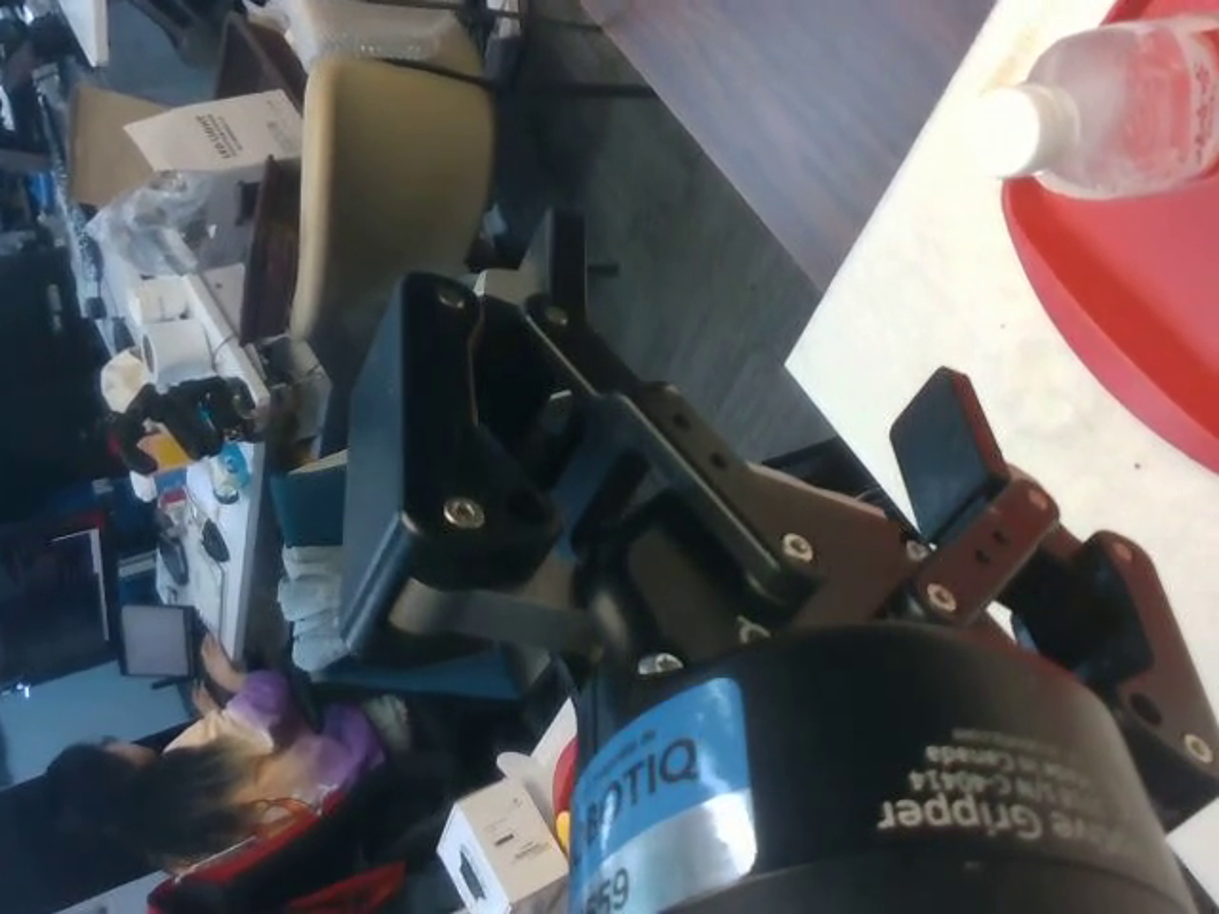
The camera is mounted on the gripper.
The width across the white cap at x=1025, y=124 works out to 1.3 in.
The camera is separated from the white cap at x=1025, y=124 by 15.9 in.
